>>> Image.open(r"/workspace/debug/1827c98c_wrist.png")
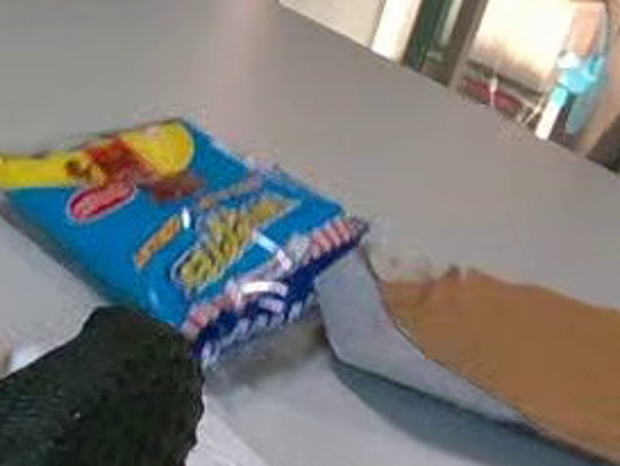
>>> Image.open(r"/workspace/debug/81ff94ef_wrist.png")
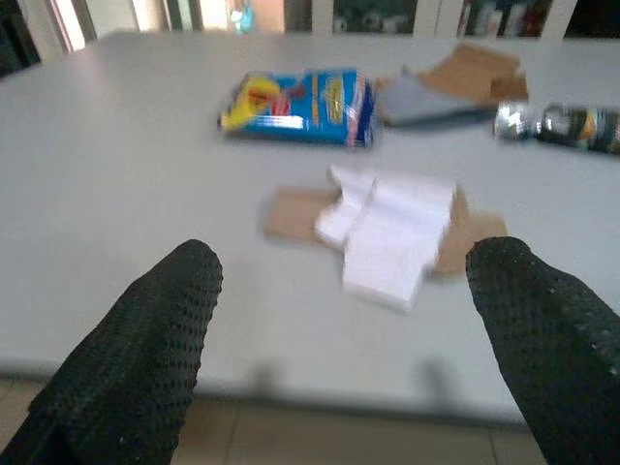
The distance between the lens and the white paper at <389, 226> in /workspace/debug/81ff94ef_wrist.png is 260 mm.
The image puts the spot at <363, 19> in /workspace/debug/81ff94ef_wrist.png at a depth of 1146 mm.
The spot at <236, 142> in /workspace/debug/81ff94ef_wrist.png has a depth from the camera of 373 mm.
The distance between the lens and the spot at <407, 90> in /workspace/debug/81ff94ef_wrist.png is 347 mm.
